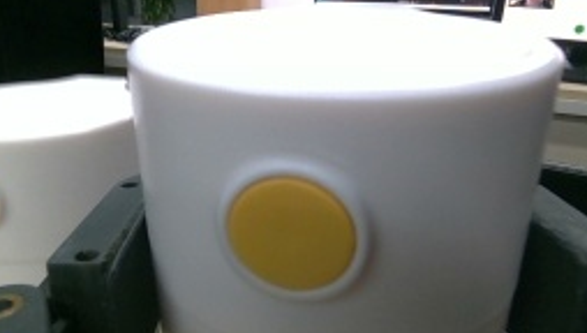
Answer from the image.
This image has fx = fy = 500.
**the depth at point (38, 200)? Say it as you would aloud.**
twelve centimetres

**How far is the jar at (345, 232) from me, looking through this camera? Say it as you would aloud.**
six centimetres

**How far apart, point to point, are point (88, 306) and the jar at (345, 232)? Say it as you would aloud.**
four centimetres

**How far do you reckon point (424, 119) is from point (38, 200)? Say it as you would aloud.**
ten centimetres

**Tell me if point (424, 119) is nearer to the camera than 2 centimetres.**
no

**Point (98, 63) from point (121, 169), distance? Say it as you would aloud.**
one hundred thirty-four centimetres

